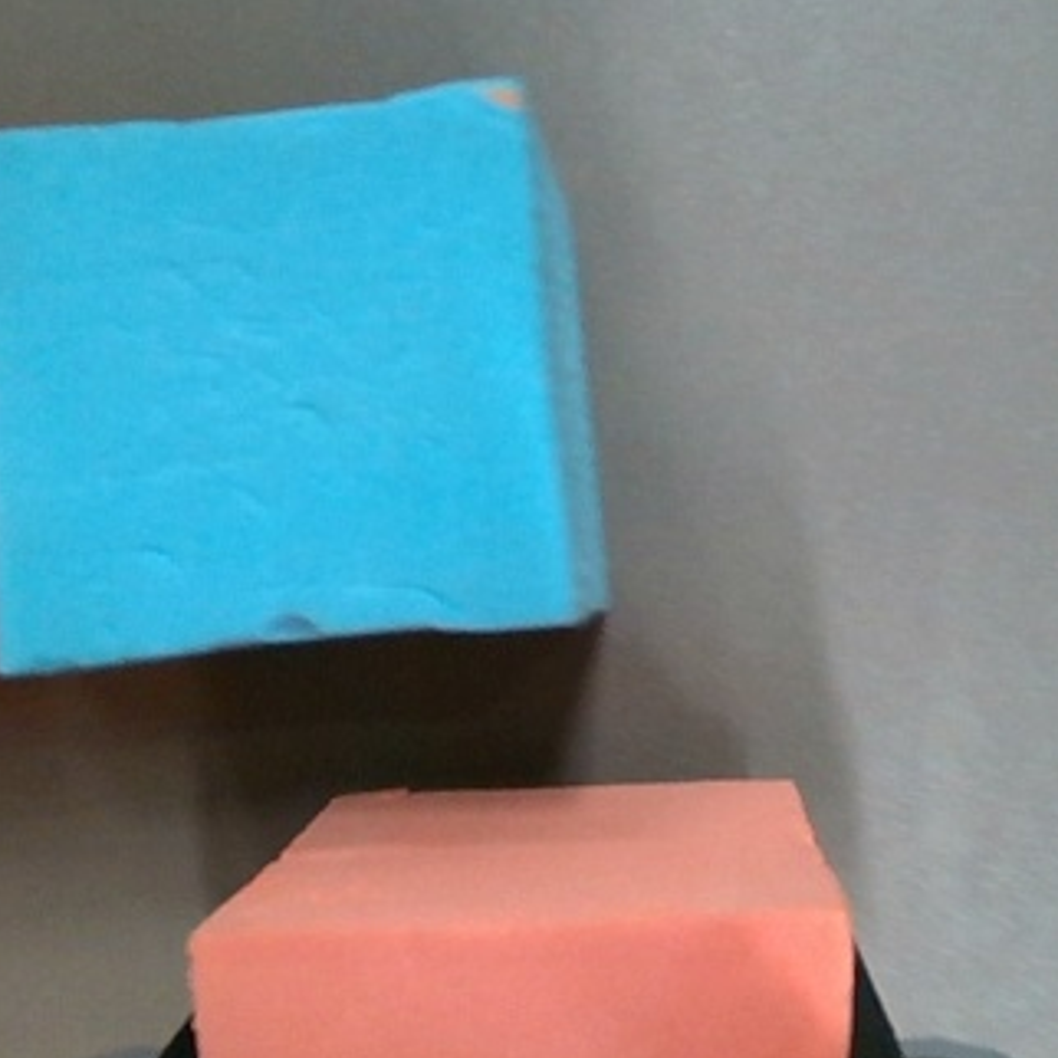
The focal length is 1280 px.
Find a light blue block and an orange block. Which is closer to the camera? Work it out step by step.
Light blue block: pixel (284, 379), depth ≈ 13.5 cm
Orange block: pixel (524, 1036), depth ≈ 11.1 cm
Comparison: 11.1 < 13.5
Answer: orange block
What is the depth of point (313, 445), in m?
0.134
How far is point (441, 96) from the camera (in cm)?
13.6
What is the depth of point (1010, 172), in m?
0.196
